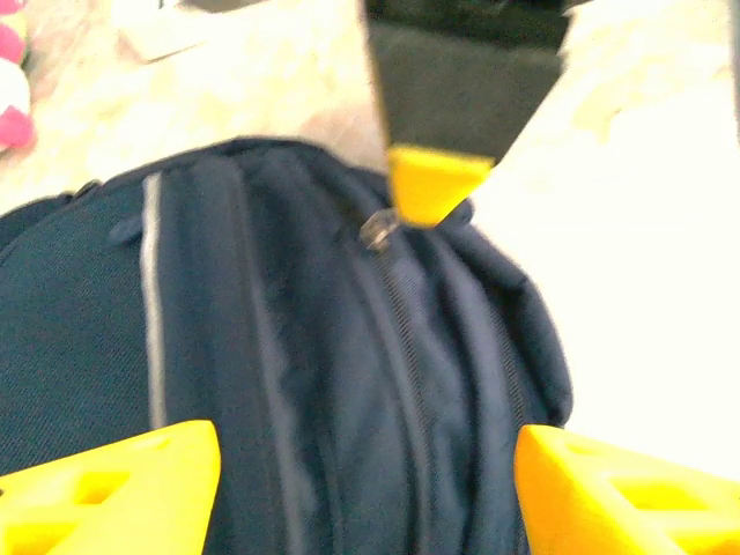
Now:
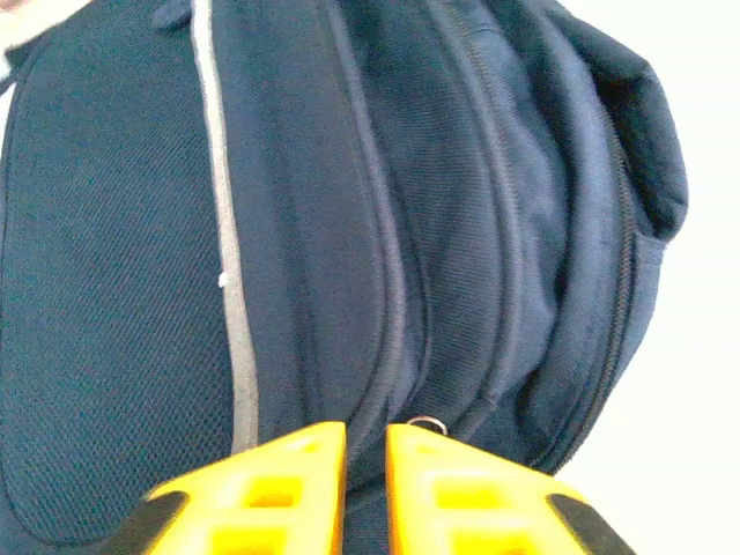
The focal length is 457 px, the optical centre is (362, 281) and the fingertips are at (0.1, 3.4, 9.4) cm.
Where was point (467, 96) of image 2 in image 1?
[378, 336]
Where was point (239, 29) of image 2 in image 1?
[181, 255]
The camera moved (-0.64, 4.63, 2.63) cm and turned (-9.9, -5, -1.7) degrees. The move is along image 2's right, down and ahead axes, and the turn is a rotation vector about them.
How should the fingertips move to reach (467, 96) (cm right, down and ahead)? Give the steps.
In image 1: (378, 336)
Lens distortion: small
Without the rotation = (378, 336) rotated by (9.9, 5, 1.7) degrees = (418, 258)
Disparity in y = 258 - 96 = 162 px
Pixels from centre = 258 - 281 = -23 px
Depth = (focal length * move down - pixels from centre * move ahead) / disparity = (457 * 4.63 - (-23) * 2.63) / 162 = (2115.91 - (-60.49)) / 162 = 2176.4 / 162 = 13.4 cm
Right of the camera = (x - centre x) * depth / focal length = (467 - 362) * 13.4 / 457 = 3.1 cm
Down from the camera = (y - centre y) * depth / focal length = (96 - 281) * 13.4 / 457 = -5.4 cm
From the fingertips = (right, down, depth) - fingertips = (3.1, -5.4, 13.4) - (0.1, 3.4, 9.4) = (3.0, -8.8, 4.0) cm
Between the fingers? no
